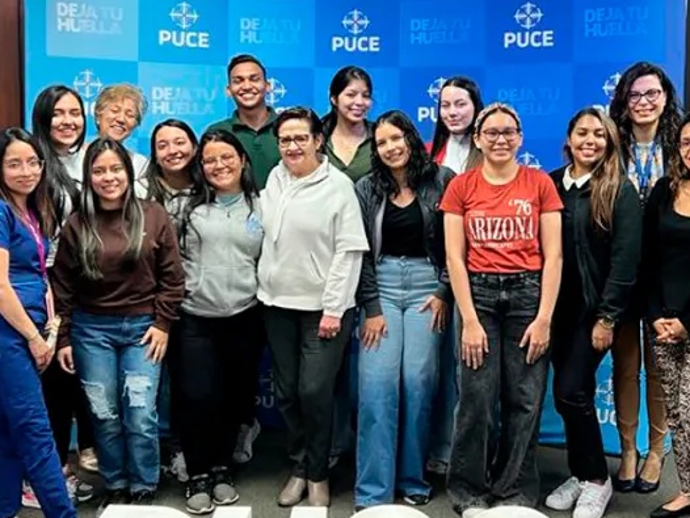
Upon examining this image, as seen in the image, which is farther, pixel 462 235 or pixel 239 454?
pixel 239 454

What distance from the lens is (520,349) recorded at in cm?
309

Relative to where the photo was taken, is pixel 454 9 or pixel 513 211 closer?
pixel 513 211

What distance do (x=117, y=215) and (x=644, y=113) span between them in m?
2.00

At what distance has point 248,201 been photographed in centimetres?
328

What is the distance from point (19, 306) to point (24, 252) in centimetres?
18

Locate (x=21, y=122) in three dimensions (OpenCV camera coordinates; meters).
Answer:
(-1.65, -0.70, 4.41)

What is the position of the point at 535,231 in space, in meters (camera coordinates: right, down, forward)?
(0.66, -0.09, 3.05)

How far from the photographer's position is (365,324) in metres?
3.26

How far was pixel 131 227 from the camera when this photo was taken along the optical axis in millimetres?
3008

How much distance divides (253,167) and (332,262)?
0.78 meters

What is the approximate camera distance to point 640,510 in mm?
3312

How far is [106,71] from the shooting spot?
4066 millimetres

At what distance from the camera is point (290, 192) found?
3.16 m

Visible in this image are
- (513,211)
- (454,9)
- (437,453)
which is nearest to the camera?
(513,211)

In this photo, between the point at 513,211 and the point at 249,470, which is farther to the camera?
the point at 249,470

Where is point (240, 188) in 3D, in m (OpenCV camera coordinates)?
(-0.39, -0.27, 3.28)

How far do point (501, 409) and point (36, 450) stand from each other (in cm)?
164

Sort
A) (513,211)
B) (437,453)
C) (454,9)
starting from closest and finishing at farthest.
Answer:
1. (513,211)
2. (437,453)
3. (454,9)

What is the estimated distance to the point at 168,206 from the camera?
326cm

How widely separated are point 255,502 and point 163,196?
48.3 inches

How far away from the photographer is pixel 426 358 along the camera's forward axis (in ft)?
10.7

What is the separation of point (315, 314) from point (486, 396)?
2.23ft
